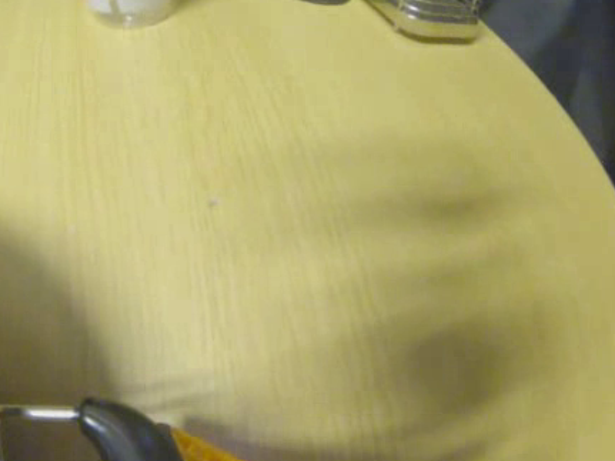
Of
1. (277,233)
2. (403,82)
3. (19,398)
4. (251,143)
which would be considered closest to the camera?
(19,398)

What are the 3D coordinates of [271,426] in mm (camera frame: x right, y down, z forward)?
(-7, 81, 159)

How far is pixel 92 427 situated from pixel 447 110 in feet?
0.889

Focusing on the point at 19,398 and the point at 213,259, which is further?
the point at 213,259

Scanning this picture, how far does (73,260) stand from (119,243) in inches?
0.87

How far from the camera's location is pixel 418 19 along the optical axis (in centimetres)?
29.0

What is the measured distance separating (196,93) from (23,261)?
0.144m

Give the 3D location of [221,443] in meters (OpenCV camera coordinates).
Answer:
(-0.024, 0.088, 0.151)

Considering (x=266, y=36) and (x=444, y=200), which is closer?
(x=444, y=200)

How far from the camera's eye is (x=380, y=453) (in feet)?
0.532

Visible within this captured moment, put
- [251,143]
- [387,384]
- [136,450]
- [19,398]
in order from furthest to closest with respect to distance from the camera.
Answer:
[251,143] > [387,384] > [19,398] > [136,450]

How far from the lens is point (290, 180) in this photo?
0.222 metres

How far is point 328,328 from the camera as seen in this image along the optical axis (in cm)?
18.5

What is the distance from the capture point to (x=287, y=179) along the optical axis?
222 mm

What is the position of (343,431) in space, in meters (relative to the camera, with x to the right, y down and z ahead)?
(0.021, 0.084, 0.164)

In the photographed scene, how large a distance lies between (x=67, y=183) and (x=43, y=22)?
0.195 metres

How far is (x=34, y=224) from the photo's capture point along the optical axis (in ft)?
0.602

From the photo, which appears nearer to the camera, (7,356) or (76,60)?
(7,356)

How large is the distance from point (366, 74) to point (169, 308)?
205 millimetres

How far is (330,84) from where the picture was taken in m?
0.268

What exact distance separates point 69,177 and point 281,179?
10.5 centimetres

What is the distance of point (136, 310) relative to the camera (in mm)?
171

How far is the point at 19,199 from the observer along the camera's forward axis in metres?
0.189
